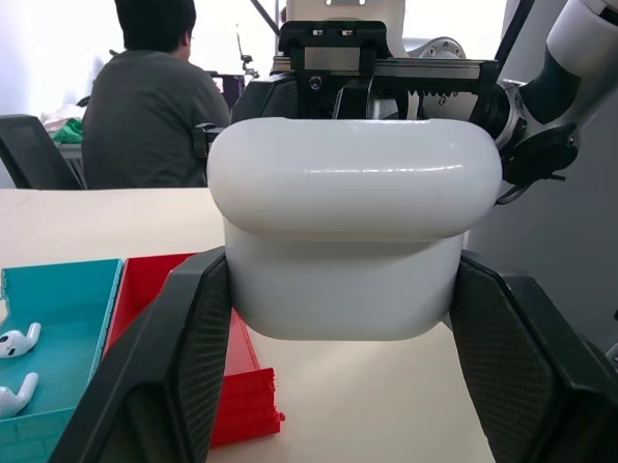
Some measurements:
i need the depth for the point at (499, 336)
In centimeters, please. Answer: Its depth is about 7.0cm.
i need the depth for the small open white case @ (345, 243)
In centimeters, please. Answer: Its depth is about 8.1cm.
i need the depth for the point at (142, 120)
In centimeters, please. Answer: Its depth is about 98.6cm.
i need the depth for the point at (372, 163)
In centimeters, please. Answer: Its depth is about 7.2cm.
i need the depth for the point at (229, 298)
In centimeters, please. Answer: Its depth is about 9.3cm.
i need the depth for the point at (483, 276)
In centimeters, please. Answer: Its depth is about 7.9cm.
